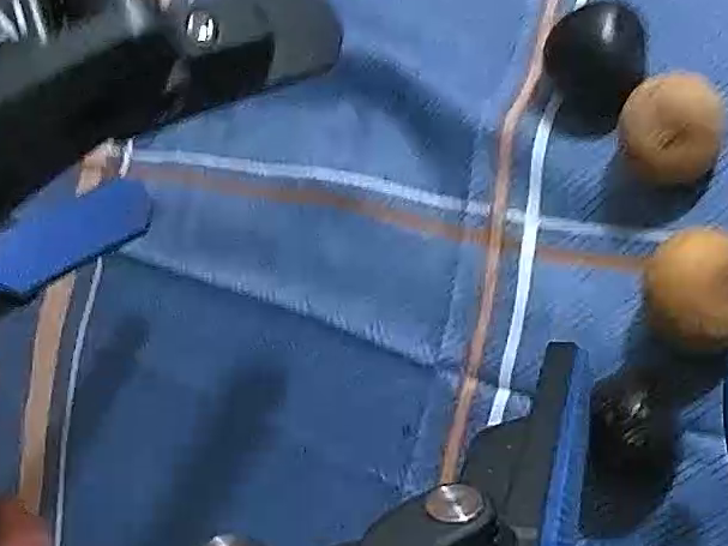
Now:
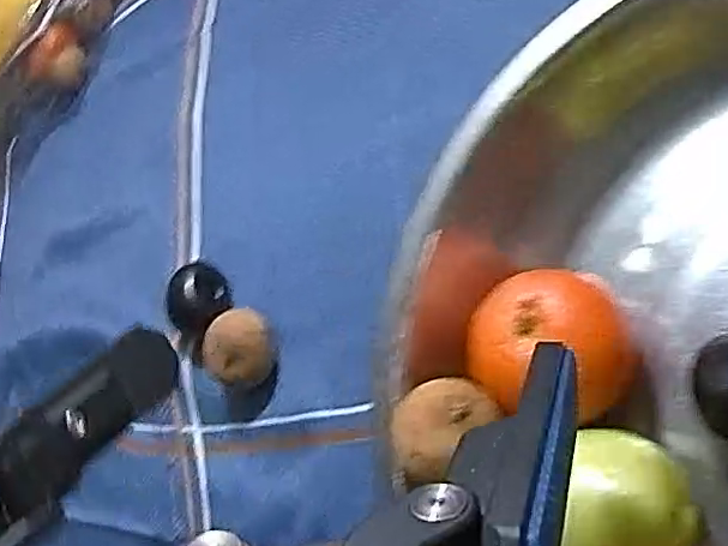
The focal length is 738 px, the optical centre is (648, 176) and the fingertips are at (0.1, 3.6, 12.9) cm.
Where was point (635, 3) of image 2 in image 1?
out of view
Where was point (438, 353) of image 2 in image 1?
out of view
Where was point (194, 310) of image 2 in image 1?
[607, 59]
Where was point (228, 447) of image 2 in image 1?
[581, 256]
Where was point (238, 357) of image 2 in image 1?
[686, 138]
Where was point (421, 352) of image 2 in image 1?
out of view
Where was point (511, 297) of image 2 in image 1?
out of view
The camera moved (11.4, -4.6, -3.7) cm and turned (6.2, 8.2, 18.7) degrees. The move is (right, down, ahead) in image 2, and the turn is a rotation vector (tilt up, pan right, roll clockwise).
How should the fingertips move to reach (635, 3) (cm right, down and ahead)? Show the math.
In image 1: out of view, so can't triangulate
Depth by eye ≈ 18.5 cm
Right of the camera = (x - centre x) · depth / focal length = (635 - 648) · 18.5 / 738 = -0.3 cm
Down from the camera = (y - centre y) · depth / focal length = (3 - 176) · 18.5 / 738 = -4.3 cm
Offset = (right, down, depth) - fingertips = (-0.3, -4.3, 18.5) - (0.1, 3.6, 12.9) = (-0.4, -7.9, 5.6) cm
If I closed now, would that point be between the fingertips? no
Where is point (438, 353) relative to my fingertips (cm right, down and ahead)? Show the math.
In image 1: out of view, so can't triangulate
Depth by eye ≈ 17.6 cm
Right of the camera ≈ -5.3 cm
Down from the camera ≈ 4.4 cm
Offset = (right, down, depth) - fingertips = (-5.3, 4.4, 17.6) - (0.1, 3.6, 12.9) = (-5.4, 0.8, 4.7) cm
If I closed now, would that point be between the fingertips? no
